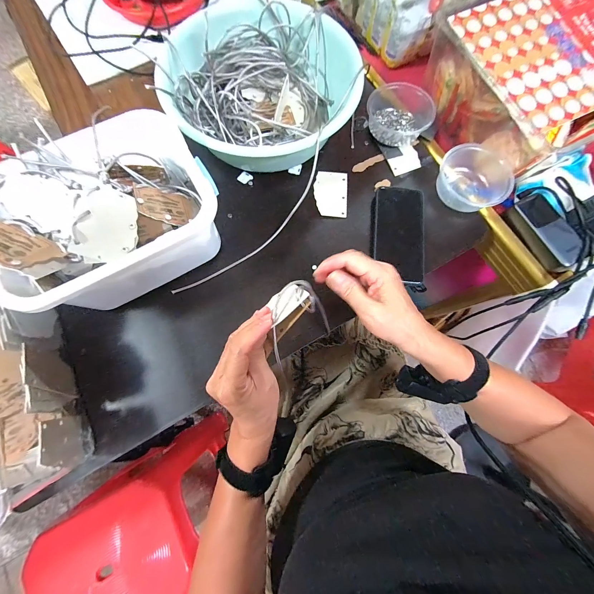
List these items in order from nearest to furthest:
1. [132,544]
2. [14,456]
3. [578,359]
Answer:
[14,456] → [132,544] → [578,359]

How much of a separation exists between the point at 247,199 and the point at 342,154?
18.8cm

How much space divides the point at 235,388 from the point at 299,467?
10.31 inches

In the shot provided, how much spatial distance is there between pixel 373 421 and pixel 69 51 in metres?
0.964

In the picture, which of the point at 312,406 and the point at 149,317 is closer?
the point at 149,317

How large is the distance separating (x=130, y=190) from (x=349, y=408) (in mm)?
476

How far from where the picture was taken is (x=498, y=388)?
0.305 meters

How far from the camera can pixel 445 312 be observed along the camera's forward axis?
752 mm

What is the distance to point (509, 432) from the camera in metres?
0.306

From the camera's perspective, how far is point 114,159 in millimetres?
320

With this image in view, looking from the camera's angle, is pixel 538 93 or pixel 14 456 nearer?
pixel 14 456

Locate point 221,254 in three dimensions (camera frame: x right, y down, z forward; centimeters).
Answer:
(-12.1, -6.8, 41.5)

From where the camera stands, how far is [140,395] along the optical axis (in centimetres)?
36.7

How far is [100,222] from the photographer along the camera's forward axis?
298mm

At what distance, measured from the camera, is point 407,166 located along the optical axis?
1.491ft

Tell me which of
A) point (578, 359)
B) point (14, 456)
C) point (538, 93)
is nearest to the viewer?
point (14, 456)

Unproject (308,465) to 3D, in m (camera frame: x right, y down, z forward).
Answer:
(0.019, 0.265, 0.408)

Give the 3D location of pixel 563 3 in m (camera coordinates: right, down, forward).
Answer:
(0.425, -0.469, 0.413)

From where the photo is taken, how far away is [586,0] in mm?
422

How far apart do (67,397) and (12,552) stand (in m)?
1.258

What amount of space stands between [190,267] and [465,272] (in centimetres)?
66.9

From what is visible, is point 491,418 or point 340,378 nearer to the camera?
point 491,418

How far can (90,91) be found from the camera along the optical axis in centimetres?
54.1
